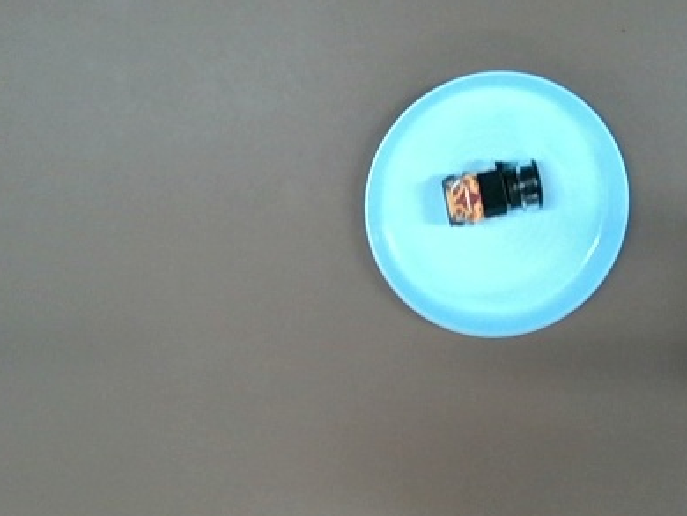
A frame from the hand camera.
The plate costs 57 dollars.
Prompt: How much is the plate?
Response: 57 dollars

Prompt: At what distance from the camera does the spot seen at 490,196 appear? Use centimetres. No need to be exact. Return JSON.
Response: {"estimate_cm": 47}

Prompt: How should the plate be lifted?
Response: Keep it level so the item on it doesn't slide off.

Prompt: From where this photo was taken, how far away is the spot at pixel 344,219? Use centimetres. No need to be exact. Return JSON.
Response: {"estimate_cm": 51}

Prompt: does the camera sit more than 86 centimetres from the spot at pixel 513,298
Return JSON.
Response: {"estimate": false}

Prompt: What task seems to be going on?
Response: A small object seems to be being placed on or picked up from a plate.

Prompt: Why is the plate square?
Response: It isn't; the plate is round.

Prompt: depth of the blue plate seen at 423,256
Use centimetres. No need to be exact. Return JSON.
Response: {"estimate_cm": 50}

